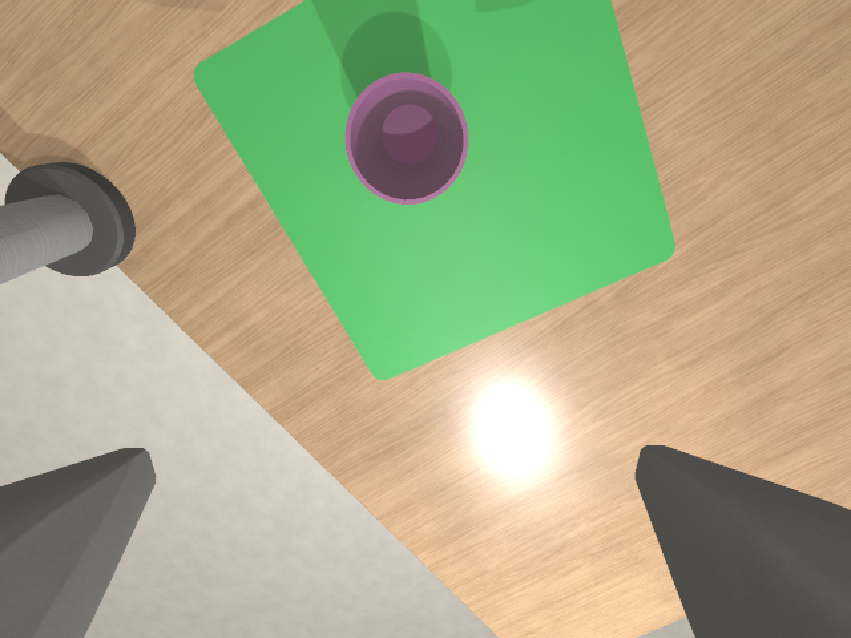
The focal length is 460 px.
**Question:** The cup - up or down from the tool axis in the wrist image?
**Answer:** up

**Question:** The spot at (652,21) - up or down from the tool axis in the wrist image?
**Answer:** up

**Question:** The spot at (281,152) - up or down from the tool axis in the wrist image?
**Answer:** up

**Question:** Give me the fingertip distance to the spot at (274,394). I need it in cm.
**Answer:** about 39.4 centimeters

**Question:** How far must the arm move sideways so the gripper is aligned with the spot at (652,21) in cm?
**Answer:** right: 17.3 centimeters

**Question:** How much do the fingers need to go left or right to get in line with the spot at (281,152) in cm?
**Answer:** left: 10.5 centimeters

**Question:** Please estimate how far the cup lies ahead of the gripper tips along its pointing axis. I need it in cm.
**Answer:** about 31.4 centimeters

